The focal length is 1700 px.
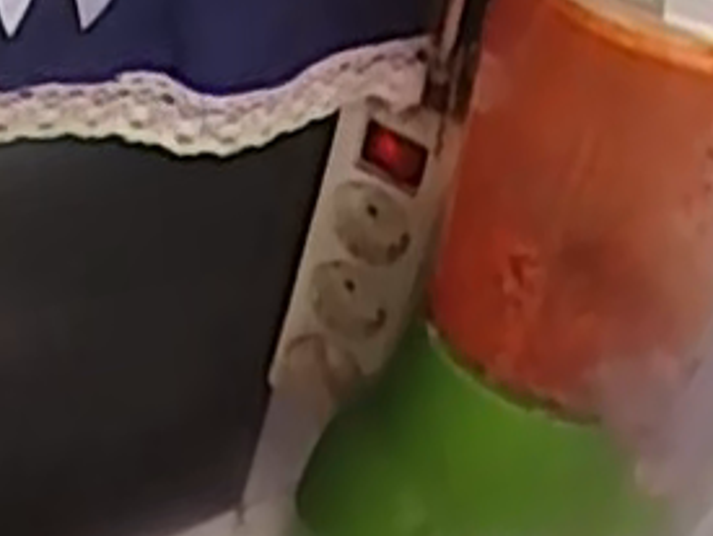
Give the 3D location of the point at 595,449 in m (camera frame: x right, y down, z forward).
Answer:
(0.078, 0.060, 0.571)

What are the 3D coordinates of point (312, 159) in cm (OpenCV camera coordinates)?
(-1.8, -4.5, 70.3)

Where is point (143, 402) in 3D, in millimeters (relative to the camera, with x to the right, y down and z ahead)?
(-100, 63, 795)

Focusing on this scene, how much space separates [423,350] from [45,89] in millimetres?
176

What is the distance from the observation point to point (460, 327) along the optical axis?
592mm

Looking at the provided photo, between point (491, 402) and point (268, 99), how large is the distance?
0.427 ft

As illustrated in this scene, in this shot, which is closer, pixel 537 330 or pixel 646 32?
pixel 646 32

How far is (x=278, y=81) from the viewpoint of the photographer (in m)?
0.60

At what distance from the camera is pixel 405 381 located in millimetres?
633

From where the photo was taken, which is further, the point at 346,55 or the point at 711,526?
the point at 346,55

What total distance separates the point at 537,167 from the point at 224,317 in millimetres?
251

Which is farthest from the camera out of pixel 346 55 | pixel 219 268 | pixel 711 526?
pixel 219 268

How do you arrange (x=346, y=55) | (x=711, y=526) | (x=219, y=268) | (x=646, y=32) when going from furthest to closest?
(x=219, y=268) > (x=346, y=55) > (x=711, y=526) > (x=646, y=32)

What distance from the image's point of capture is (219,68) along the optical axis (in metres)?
0.58

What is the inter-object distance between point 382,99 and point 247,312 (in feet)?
0.50

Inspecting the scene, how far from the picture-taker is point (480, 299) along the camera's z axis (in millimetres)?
581

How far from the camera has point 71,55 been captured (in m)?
0.52

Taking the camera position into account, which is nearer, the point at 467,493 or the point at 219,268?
the point at 467,493

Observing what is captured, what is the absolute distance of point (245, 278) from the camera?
749 mm

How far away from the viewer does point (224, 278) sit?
743mm

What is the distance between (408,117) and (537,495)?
15.9 centimetres

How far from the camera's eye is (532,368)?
0.58m

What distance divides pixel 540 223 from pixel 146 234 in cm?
20.5
